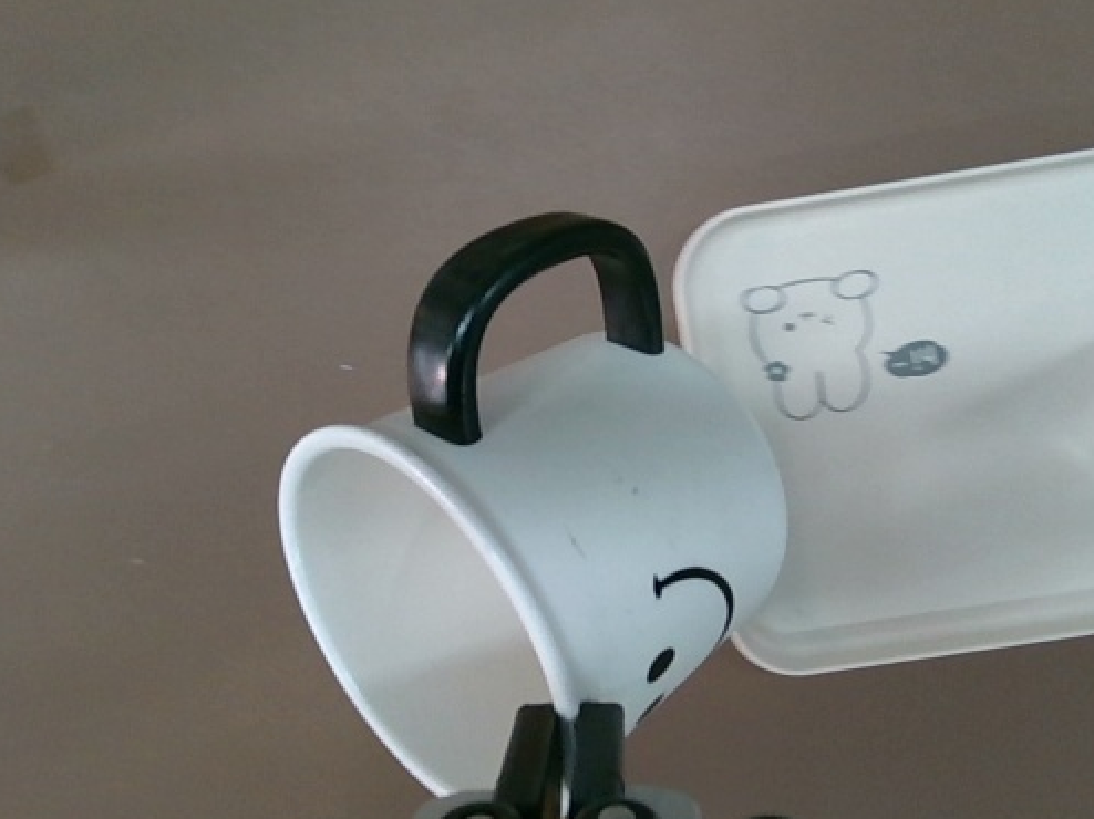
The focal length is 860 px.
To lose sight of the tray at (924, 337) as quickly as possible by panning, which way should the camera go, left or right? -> Left
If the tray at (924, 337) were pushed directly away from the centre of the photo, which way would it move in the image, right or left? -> Right
